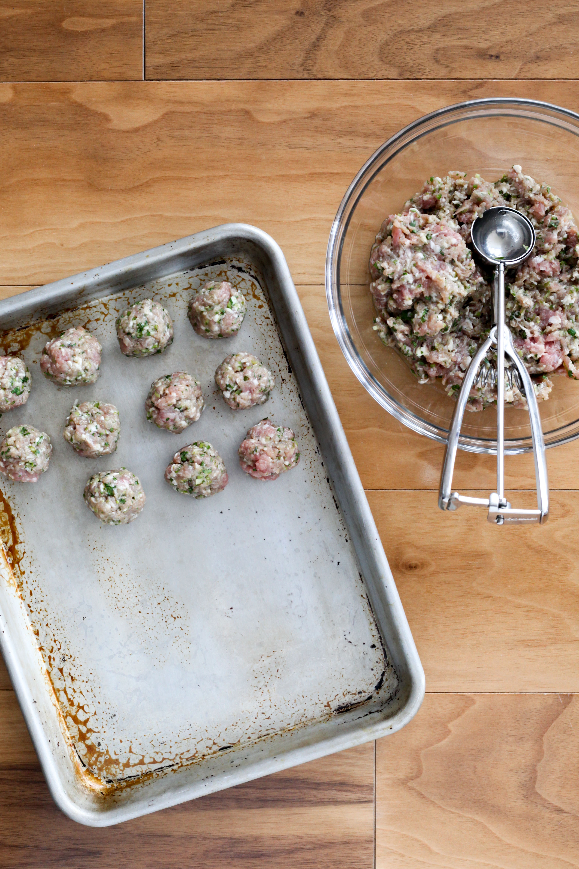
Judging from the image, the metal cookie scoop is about 18.9 centimetres long.
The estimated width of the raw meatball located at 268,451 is 4.1 centimetres.
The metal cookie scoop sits 51.9 centimetres from the camera.
